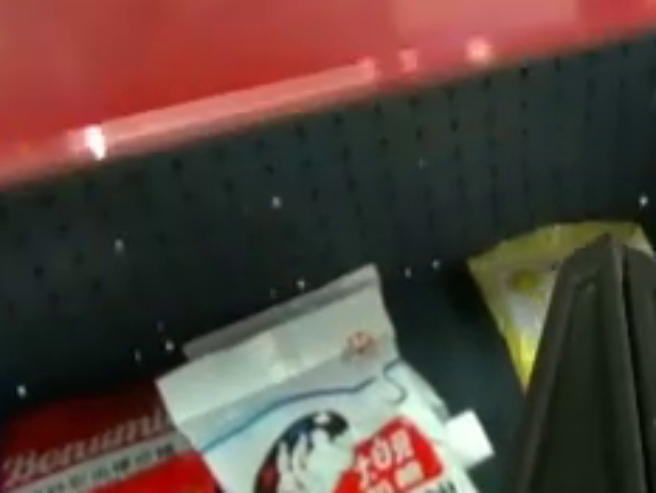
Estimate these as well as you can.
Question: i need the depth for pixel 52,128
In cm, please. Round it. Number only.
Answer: 20

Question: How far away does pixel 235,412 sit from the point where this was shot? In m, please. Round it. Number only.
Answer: 0.57

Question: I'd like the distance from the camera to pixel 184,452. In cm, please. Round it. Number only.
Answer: 57

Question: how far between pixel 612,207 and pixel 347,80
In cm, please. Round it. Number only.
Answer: 53

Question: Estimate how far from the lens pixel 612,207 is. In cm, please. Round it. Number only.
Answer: 69

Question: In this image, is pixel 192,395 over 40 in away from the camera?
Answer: Nope.

